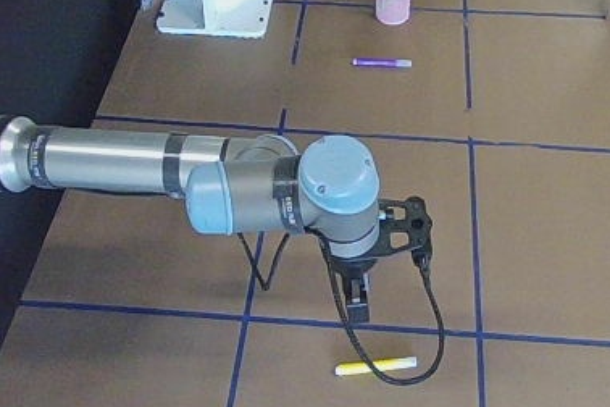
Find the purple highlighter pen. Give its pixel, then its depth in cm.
(359, 60), 136.0 cm
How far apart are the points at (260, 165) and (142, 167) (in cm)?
19.6
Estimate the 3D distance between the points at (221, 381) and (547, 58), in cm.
97.2
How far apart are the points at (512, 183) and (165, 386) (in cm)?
72.6
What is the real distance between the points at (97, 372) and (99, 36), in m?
0.85
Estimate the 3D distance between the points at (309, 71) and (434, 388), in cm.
72.5
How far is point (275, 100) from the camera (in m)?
1.30
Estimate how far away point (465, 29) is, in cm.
143.0
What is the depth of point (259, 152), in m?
0.66
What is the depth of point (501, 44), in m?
1.40
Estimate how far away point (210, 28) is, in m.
1.41
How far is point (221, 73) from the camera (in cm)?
134.4
